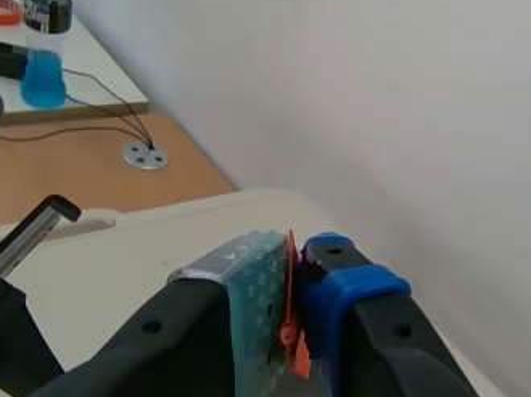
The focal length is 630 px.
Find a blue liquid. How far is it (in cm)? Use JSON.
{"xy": [42, 89], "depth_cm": 101.1}
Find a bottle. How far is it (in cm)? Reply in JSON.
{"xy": [45, 0], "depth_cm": 91.1}
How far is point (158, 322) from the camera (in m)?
0.090
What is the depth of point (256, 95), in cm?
95.4
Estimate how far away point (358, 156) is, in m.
0.834
